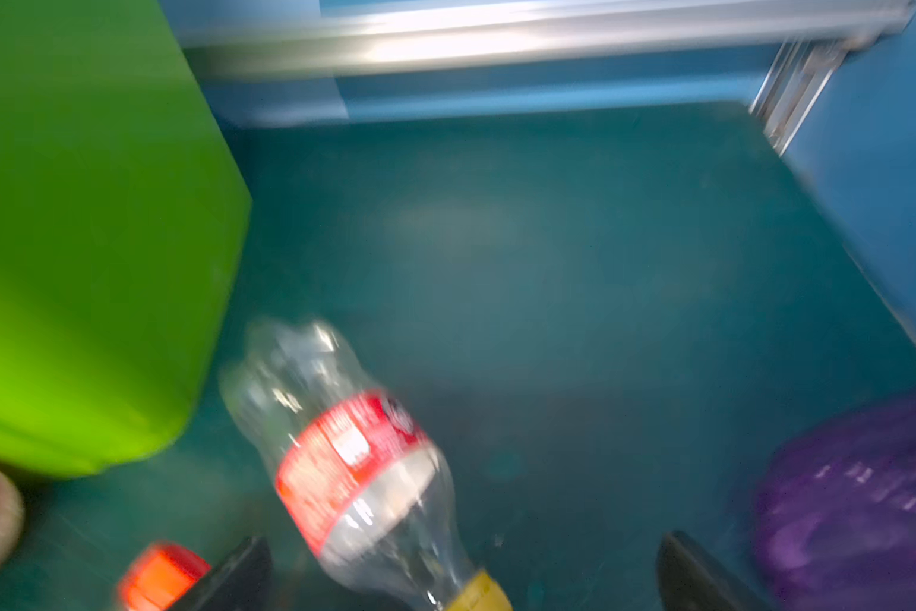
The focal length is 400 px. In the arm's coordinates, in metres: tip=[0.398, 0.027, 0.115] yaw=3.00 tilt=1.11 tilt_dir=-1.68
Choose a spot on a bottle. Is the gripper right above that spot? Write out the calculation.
Bottle: at (363, 482)
Where the gripper would land: (461, 587)
Error right in the picture: about -0.035 m
Error up in the picture: about 0.029 m
Picture right, in the arm's axes = (cos(yaw), sin(yaw)) = (cos(3.00), sin(3.00)) = (-0.990, 0.141)
Picture up, in the arm's axes = (-sin(yaw), cos(yaw)) = (-0.141, -0.990)
Move = error right * picture right + error up * picture up = -0.035 * (-0.990, 0.141) + 0.029 * (-0.141, -0.990) = (0.031, -0.034) m
New position = tip + move = (0.398, 0.027) + (0.031, -0.034) = (0.429, -0.007) m
Length of the move = sqrt(0.031^2 + (-0.034)^2) = 0.046 m
Lined up (within 0.02 m)? 0.046 >= 0.02, so no
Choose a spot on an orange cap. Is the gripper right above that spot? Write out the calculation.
Orange cap: at (164, 571)
Where the gripper would land: (461, 587)
Error right in the picture: about -0.111 m
Error up in the picture: about 0.005 m
Picture right, in the arm's axes = (cos(yaw), sin(yaw)) = (cos(3.00), sin(3.00)) = (-0.990, 0.141)
Picture up, in the arm's axes = (-sin(yaw), cos(yaw)) = (-0.141, -0.990)
Move = error right * picture right + error up * picture up = -0.111 * (-0.990, 0.141) + 0.005 * (-0.141, -0.990) = (0.109, -0.021) m
New position = tip + move = (0.398, 0.027) + (0.109, -0.021) = (0.507, 0.006) m
Length of the move = sqrt(0.109^2 + (-0.021)^2) = 0.111 m
Lined up (within 0.02 m)? 0.111 >= 0.02, so no
